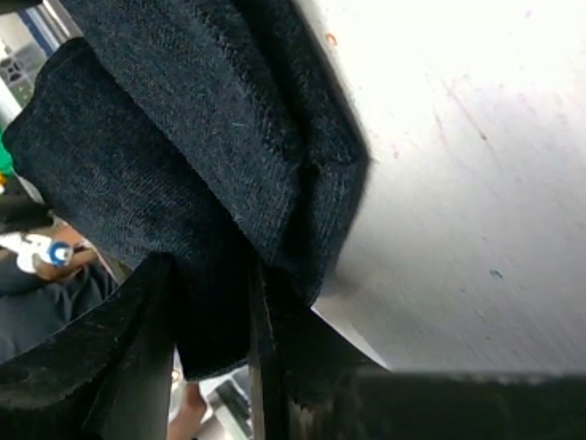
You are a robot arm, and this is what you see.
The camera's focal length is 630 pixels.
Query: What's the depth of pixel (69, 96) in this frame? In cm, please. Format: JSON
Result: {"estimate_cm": 13.5}
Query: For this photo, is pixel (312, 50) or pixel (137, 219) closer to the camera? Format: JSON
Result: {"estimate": "pixel (312, 50)"}
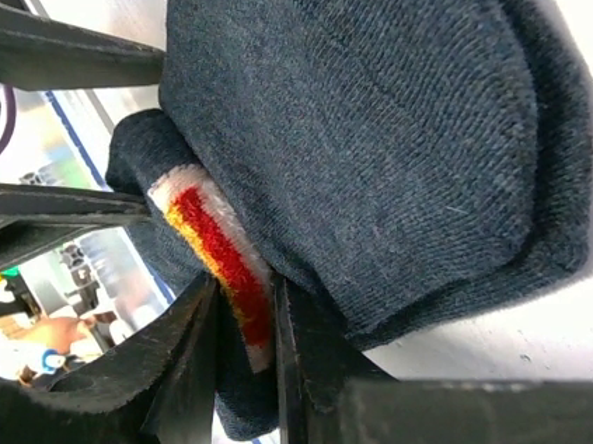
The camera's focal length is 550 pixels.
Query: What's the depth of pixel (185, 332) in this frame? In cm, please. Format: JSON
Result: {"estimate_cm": 9.7}
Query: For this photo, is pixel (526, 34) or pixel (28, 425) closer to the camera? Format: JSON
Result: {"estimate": "pixel (28, 425)"}
